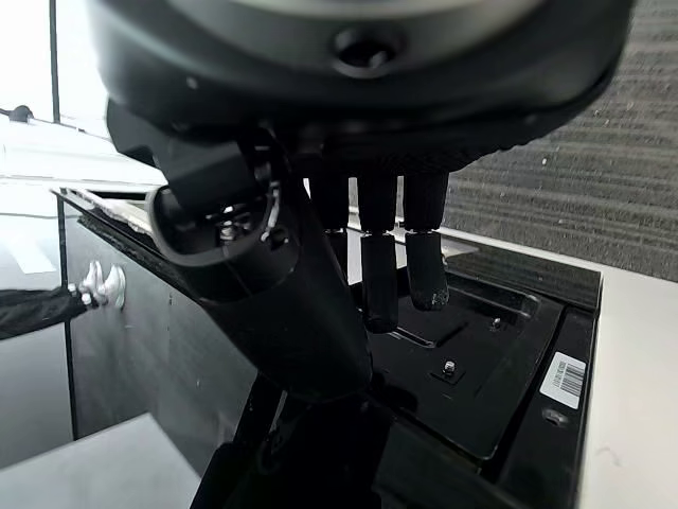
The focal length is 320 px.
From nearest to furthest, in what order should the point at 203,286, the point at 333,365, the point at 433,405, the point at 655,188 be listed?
the point at 203,286 → the point at 333,365 → the point at 433,405 → the point at 655,188

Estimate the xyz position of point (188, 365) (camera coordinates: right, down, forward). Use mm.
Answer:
(-51, 33, 107)

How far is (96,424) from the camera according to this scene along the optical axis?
0.089 meters

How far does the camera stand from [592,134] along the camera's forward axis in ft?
1.789

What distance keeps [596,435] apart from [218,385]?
0.140m

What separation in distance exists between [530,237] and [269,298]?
2.238 feet

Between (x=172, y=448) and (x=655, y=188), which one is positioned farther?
(x=655, y=188)

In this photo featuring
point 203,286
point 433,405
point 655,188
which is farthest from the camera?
point 655,188

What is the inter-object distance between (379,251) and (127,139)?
10.4 centimetres

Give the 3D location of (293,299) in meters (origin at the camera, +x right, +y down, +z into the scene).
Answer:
(-0.009, 0.007, 0.067)

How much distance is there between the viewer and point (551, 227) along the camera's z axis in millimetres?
599

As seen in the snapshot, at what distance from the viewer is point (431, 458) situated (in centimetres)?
9.0

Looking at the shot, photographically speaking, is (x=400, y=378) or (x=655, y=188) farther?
(x=655, y=188)

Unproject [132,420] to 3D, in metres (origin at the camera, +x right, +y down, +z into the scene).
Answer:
(-0.058, 0.043, 0.089)

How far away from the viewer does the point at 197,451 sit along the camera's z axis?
98mm

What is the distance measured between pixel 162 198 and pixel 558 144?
703 millimetres

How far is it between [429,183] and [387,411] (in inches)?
3.31

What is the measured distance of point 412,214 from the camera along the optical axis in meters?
0.138

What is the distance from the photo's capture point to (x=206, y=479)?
9.6 cm

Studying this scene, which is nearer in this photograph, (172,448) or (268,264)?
(268,264)

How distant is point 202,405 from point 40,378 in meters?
0.063

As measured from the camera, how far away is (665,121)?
487 mm

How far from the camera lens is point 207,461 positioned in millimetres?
108
